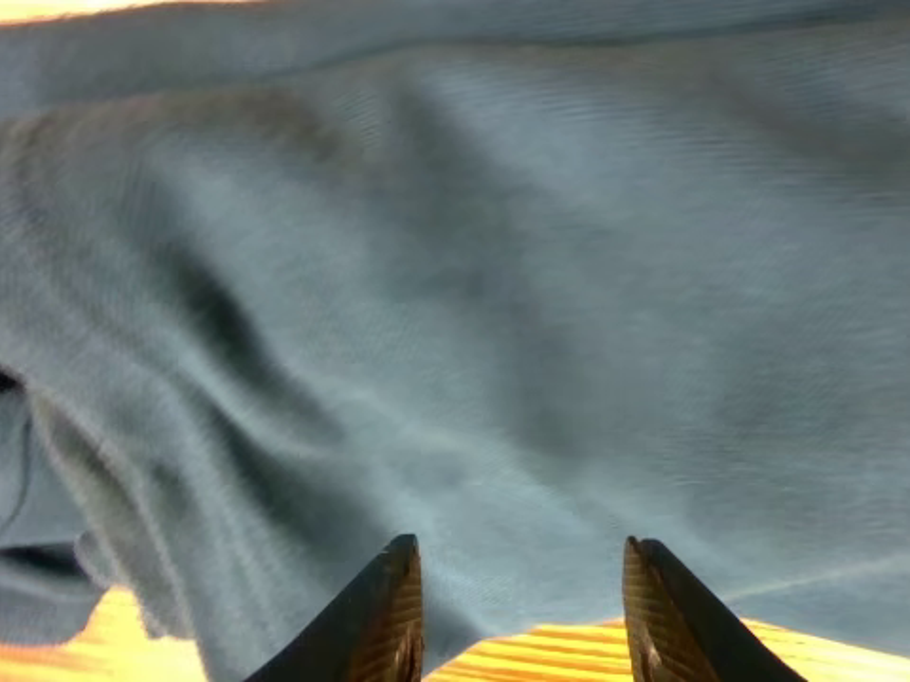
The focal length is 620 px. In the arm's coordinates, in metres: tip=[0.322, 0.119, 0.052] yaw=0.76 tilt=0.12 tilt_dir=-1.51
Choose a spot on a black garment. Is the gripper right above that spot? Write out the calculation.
Black garment: at (524, 281)
Going straight down, the gripper lands at: (556, 367)
Gap right in the image: about -0.008 m
Gap up in the image: about 0.020 m
Image right, in the arm's axes = (cos(yaw), sin(yaw)) = (cos(0.76), sin(0.76)) = (0.725, 0.689)
Image up, in the arm's axes = (-sin(yaw), cos(yaw)) = (-0.689, 0.725)
Move = gap right * image right + gap up * image up = -0.008 * (0.725, 0.689) + 0.020 * (-0.689, 0.725) = (-0.020, 0.009) m
Target = tip + move = (0.322, 0.119) + (-0.020, 0.009) = (0.302, 0.128) m
Distance to move = sqrt((-0.020)^2 + 0.009^2) = 0.022 m
Lined up (within 0.02 m)? 0.022 >= 0.02, so no
